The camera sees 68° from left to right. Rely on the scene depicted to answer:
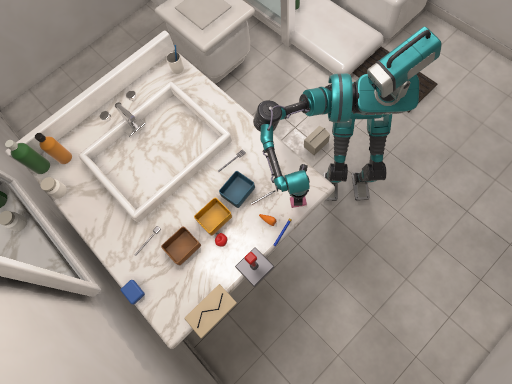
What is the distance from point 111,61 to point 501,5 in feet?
9.414

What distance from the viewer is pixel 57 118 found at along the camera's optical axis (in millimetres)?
1659

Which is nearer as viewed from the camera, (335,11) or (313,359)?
(313,359)

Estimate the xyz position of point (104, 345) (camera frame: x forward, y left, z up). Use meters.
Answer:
(1.210, 0.486, -0.493)

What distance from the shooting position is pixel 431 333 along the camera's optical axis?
2129 millimetres

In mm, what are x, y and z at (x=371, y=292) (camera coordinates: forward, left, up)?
(2236, -685, -596)

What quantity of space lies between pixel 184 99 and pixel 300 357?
1536 millimetres

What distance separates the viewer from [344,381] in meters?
2.077

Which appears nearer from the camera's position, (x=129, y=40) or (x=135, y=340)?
(x=135, y=340)

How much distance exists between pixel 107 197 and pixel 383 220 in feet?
5.396

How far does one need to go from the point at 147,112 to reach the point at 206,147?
13.27 inches

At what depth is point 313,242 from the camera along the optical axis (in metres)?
2.374

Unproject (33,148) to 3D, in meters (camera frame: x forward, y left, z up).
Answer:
(1.670, 0.985, 0.193)

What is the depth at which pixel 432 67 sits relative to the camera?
2.778 metres

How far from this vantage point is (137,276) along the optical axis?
4.858ft

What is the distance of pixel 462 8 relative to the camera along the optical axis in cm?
275.2

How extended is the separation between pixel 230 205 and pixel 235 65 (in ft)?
5.416

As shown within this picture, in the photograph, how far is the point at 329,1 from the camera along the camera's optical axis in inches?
115.27

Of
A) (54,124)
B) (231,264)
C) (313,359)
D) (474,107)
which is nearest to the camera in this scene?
(231,264)

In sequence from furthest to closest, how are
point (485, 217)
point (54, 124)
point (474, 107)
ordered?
point (474, 107) > point (485, 217) > point (54, 124)

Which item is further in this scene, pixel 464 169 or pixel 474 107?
pixel 474 107

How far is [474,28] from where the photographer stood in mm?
2781

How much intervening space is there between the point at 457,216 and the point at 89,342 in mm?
2166
